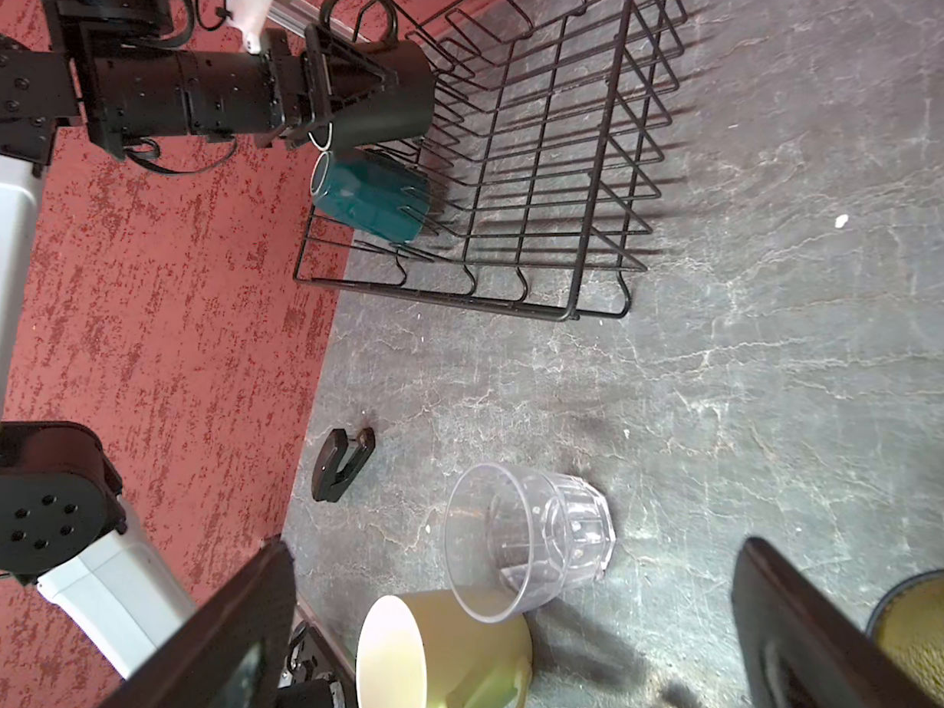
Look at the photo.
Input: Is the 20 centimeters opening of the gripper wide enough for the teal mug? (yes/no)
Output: Yes
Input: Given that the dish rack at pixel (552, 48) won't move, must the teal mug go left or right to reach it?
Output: right
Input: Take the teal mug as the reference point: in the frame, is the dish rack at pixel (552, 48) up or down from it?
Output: up
